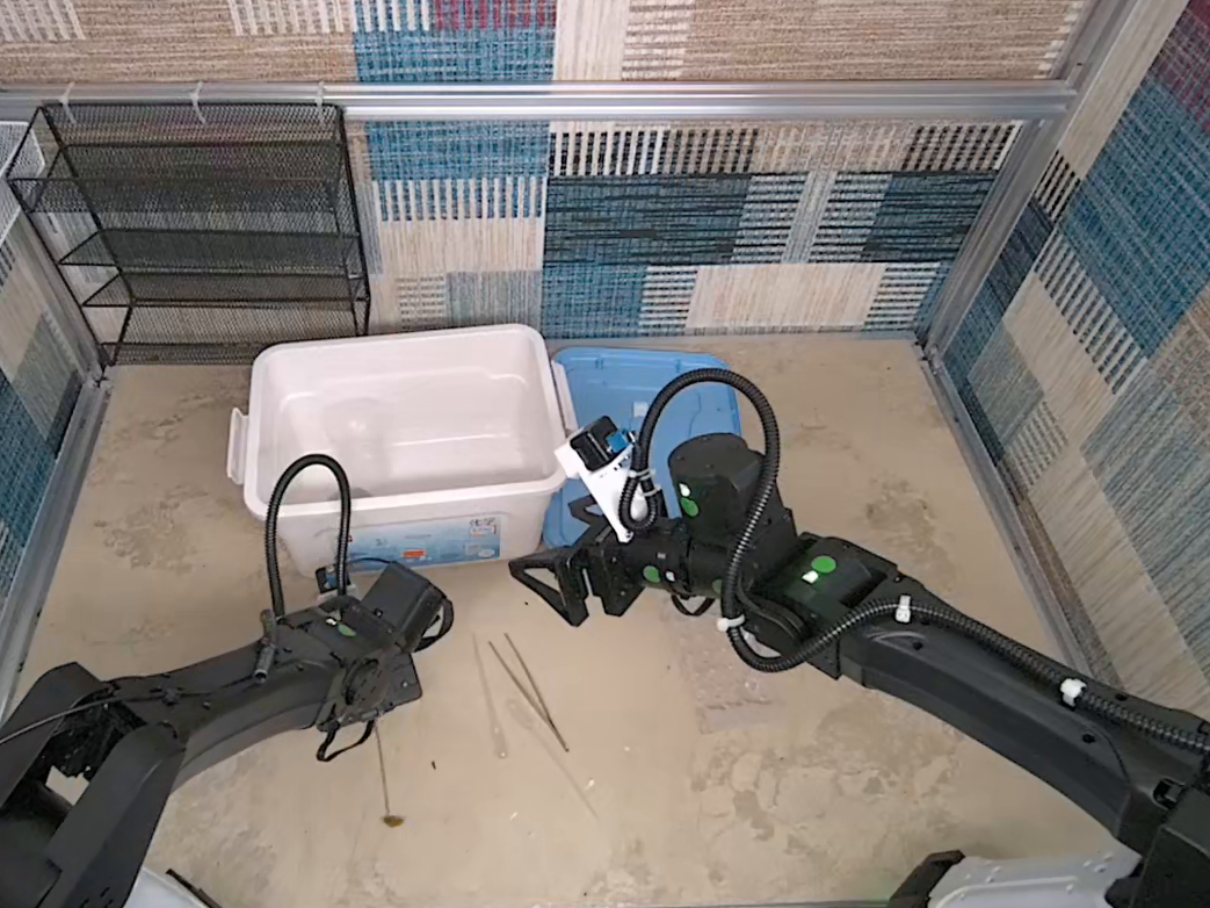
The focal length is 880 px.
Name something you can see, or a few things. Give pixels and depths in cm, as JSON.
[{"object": "metal tweezers", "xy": [542, 708], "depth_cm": 90.1}, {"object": "black wire mesh shelf", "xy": [167, 222], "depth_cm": 110.9}]
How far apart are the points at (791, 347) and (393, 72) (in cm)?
66.0
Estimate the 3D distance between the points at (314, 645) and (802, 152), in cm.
82.8
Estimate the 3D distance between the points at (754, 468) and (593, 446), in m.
0.128
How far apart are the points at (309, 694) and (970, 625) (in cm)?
42.5
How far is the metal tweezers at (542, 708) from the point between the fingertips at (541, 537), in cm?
22.7
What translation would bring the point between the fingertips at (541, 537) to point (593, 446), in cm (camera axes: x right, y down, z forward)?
3.3, -8.2, -10.6
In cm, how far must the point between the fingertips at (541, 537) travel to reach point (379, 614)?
15.6
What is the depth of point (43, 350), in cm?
115.1
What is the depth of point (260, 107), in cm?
94.7
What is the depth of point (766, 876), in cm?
80.2
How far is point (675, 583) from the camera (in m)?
0.668
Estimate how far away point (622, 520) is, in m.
0.680
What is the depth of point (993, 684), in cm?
49.5
